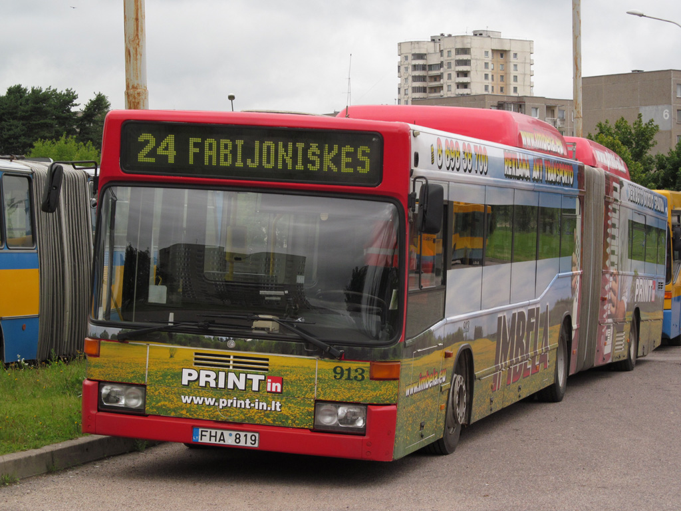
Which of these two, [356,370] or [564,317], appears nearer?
[356,370]

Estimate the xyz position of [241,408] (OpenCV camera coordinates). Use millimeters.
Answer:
(-724, 1116, 7375)

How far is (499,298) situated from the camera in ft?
33.9

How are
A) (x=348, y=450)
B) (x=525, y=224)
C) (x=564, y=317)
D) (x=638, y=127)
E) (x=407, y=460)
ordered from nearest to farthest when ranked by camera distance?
(x=348, y=450), (x=407, y=460), (x=525, y=224), (x=564, y=317), (x=638, y=127)

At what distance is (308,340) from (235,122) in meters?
1.72

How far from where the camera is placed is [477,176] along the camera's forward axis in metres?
9.41

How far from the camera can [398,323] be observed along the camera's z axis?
7.35 m

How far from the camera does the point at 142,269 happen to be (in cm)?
755

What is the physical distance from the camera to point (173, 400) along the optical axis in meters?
7.46

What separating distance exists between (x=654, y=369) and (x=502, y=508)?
453 inches

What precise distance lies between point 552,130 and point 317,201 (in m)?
6.71

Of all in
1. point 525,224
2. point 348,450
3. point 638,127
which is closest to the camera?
point 348,450

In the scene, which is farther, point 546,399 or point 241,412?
point 546,399

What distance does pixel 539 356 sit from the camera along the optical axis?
12.1 meters

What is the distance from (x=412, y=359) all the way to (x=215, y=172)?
6.69 ft

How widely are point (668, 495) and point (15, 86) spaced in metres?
74.6

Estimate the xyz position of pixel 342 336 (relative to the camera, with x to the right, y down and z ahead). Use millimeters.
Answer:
(17, 579, 7262)

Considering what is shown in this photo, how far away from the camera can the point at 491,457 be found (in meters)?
9.12

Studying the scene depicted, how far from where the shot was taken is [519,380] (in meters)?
11.3

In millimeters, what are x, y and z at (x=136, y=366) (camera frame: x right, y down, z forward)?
(-1516, 826, 7508)

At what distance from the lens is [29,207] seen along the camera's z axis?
1384 centimetres

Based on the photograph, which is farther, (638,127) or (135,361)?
(638,127)

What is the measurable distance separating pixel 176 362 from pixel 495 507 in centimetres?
252
